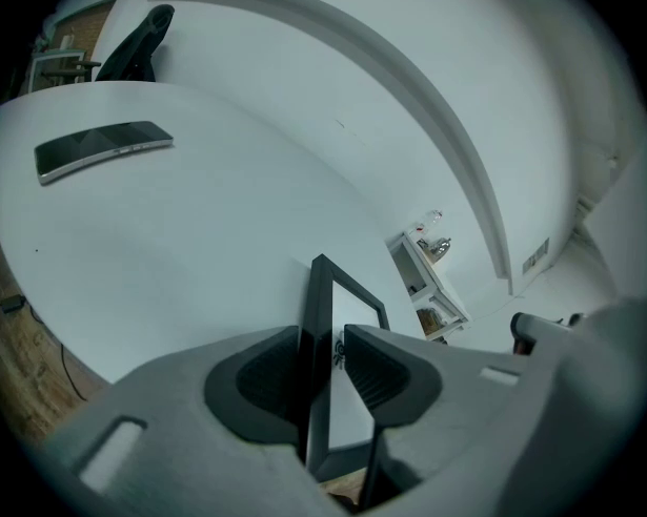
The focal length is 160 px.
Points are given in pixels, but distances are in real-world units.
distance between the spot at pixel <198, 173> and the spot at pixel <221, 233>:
0.09m
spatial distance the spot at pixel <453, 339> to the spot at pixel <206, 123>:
3.63m
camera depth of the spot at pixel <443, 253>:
1.04m
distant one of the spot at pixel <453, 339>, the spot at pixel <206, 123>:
the spot at pixel <453, 339>
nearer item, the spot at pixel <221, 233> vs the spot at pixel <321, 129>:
the spot at pixel <221, 233>
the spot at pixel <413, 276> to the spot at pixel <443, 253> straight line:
0.39m
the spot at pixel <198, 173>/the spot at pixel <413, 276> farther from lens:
the spot at pixel <413, 276>
